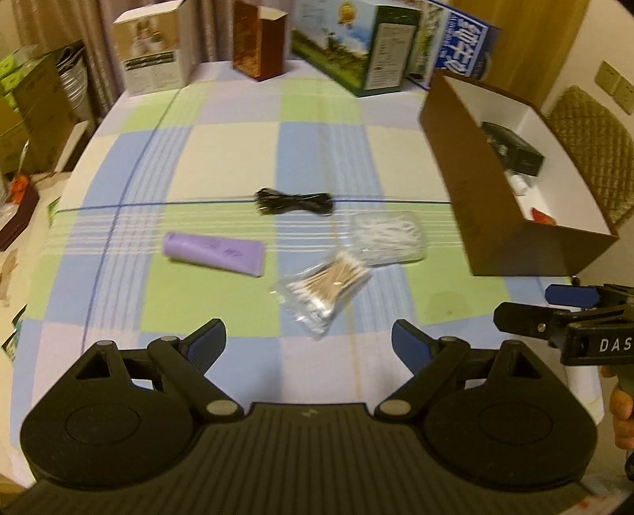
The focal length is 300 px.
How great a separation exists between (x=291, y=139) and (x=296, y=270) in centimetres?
22.3

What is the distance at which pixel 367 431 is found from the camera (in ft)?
0.17

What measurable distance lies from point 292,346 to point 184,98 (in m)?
0.49

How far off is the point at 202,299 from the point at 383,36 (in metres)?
0.51

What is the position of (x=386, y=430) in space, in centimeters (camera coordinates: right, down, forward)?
(1.6, 3.8, 5.2)

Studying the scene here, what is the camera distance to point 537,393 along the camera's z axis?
2.07 inches

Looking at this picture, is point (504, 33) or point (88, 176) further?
point (504, 33)

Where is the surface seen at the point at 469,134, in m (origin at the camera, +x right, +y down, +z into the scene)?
(0.212, -0.154, 0.329)

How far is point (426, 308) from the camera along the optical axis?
0.993 feet

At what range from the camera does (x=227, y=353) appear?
259 mm

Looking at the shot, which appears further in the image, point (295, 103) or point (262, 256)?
point (295, 103)

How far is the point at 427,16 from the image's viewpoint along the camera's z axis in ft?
1.48

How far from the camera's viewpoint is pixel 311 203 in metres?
0.35

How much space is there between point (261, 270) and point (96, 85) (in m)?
1.59

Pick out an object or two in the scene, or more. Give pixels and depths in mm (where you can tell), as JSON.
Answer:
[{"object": "purple tube", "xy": [214, 252], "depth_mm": 297}, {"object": "brown open box", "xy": [452, 166], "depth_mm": 384}, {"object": "coiled black cable", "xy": [294, 202]}, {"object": "chair", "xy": [595, 139]}]

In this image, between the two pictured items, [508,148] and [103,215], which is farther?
[508,148]

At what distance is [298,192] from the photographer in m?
0.38

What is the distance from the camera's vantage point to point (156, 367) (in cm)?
7.8
